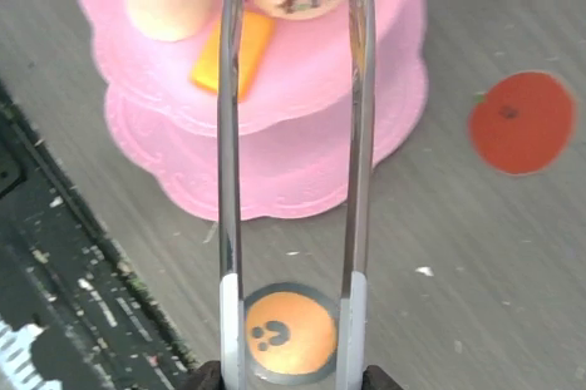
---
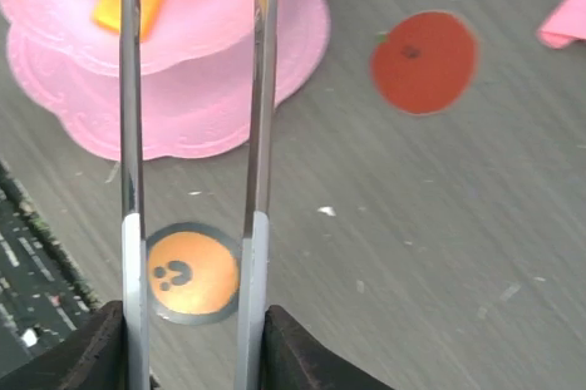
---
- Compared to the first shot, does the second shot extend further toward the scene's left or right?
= right
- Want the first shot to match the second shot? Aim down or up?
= down
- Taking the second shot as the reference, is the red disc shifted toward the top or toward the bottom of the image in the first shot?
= toward the bottom
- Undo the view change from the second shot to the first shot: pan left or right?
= right
